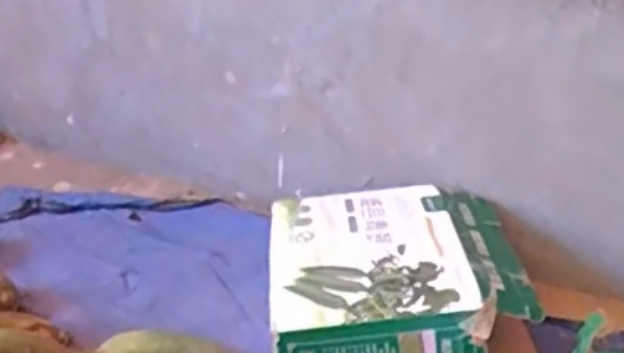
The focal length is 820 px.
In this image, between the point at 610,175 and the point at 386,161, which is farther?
the point at 386,161

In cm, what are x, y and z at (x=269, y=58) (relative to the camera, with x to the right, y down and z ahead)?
(-7.0, -19.4, 134.8)

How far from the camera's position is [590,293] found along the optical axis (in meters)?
1.286

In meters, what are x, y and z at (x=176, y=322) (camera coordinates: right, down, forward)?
(-0.201, 0.218, 1.229)

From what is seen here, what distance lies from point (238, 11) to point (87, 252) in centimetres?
46.9

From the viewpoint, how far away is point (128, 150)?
1.538 meters

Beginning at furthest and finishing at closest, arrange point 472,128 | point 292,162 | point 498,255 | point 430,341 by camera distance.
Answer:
point 292,162 > point 472,128 > point 498,255 > point 430,341

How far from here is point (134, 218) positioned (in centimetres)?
145.4

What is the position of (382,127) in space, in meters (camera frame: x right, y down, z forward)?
(0.114, -0.080, 1.333)

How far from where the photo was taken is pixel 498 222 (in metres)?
1.252

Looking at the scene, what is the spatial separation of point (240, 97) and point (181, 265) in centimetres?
29.9

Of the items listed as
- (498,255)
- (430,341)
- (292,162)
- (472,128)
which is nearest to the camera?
(430,341)

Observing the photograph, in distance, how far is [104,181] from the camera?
1.537 m

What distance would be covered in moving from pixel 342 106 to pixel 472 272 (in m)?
0.391

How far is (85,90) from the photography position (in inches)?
59.44

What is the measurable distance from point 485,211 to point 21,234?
2.509 ft

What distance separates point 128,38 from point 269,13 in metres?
0.274

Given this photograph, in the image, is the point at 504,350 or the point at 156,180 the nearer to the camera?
the point at 504,350

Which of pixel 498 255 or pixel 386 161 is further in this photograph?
pixel 386 161

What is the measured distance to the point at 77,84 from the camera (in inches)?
59.40

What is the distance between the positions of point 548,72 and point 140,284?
2.335 feet

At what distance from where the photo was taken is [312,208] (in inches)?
49.75

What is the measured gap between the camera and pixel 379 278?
3.574 feet
